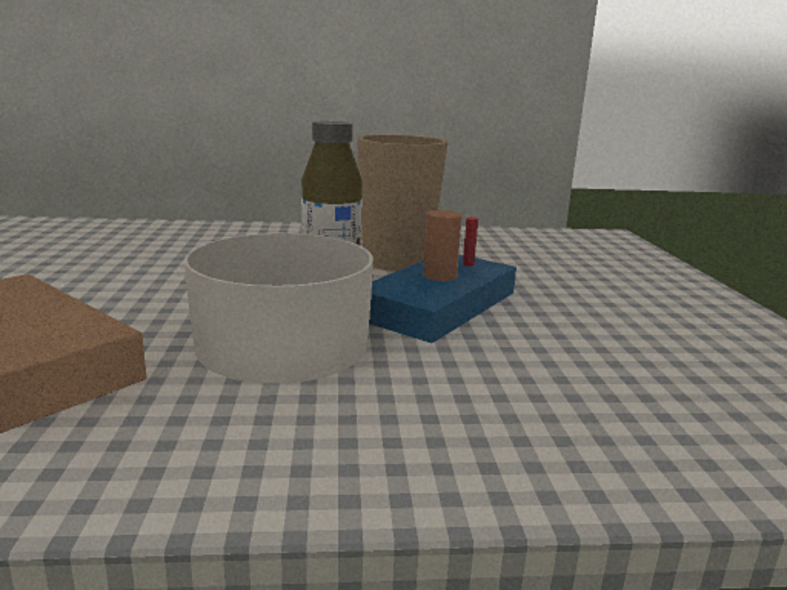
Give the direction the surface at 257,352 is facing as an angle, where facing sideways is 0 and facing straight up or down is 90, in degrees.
3°
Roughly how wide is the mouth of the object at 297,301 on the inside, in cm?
11 cm
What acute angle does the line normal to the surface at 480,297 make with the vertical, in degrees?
89°
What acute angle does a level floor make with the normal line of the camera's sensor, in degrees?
20°
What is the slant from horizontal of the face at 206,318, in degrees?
88°
